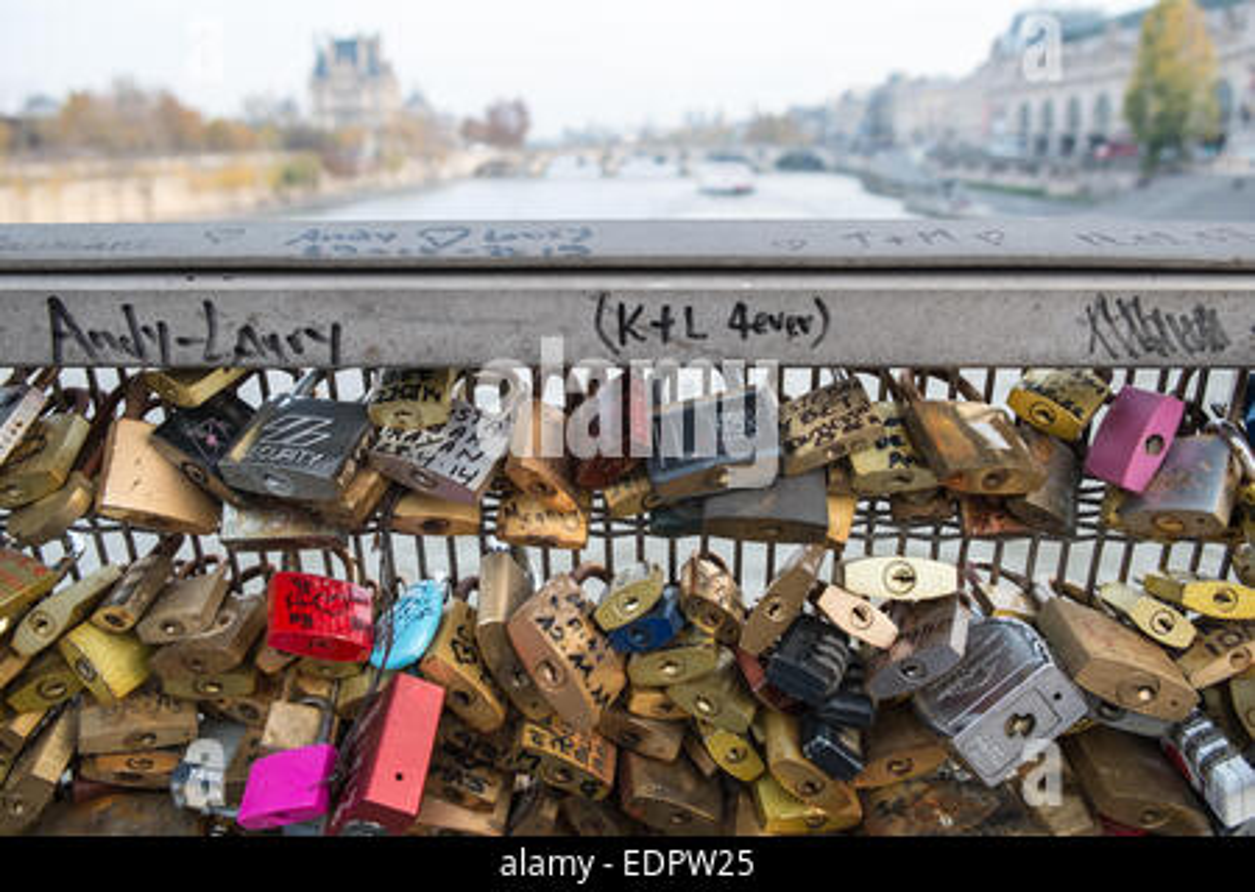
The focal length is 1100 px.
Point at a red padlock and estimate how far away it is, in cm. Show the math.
Location: (389, 759)
Opposite edges: (361, 834), (419, 678)
Span in the image = sqrt((419 - 361)**2 + (834 - 678)**2) = 166 px
Actual span ~ 6.2 cm
Distance from the camera = focal length * actual span / span in the image = 1100 * 6.2 / 166 = 41.1 cm
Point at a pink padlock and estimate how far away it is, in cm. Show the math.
Location: (1133, 439)
Opposite edges: (1105, 480), (1164, 394)
Span in the image = sqrt((1164 - 1105)**2 + (480 - 394)**2) = 104 px
Actual span ~ 3.7 cm
Distance from the camera = focal length * actual span / span in the image = 1100 * 3.7 / 104 = 39.1 cm
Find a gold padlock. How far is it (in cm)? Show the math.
Location: (497, 620)
Opposite edges: (495, 550), (528, 717)
Span in the image = sqrt((528 - 495)**2 + (717 - 550)**2) = 170 px
Actual span ~ 6.8 cm
Distance from the camera = focal length * actual span / span in the image = 1100 * 6.8 / 170 = 44.0 cm
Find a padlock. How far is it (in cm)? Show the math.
Location: (1002, 701)
Opposite edges: (957, 754), (1047, 648)
Span in the image = sqrt((1047 - 957)**2 + (754 - 648)**2) = 139 px
Actual span ~ 5.2 cm
Distance from the camera = focal length * actual span / span in the image = 1100 * 5.2 / 139 = 41.2 cm
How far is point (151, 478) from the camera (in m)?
0.400
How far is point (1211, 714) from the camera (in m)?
0.439
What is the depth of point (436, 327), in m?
0.362
